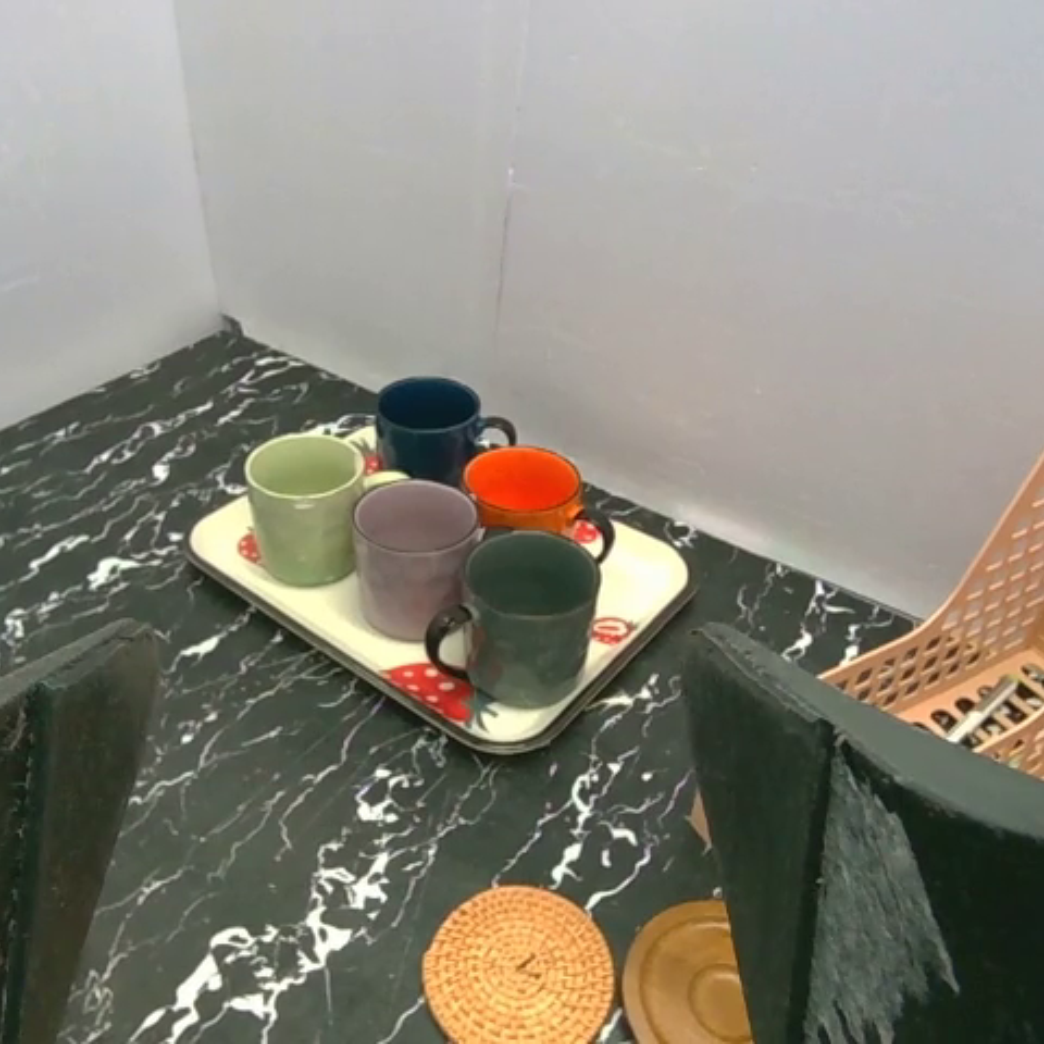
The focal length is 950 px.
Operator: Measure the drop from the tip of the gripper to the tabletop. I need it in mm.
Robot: 380 millimetres.
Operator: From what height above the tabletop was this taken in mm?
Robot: 486 millimetres.
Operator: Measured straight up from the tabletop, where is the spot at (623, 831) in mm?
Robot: 0 millimetres.
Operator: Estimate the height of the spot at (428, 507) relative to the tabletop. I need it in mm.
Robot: 82 millimetres.
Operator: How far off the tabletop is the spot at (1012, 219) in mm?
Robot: 290 millimetres.
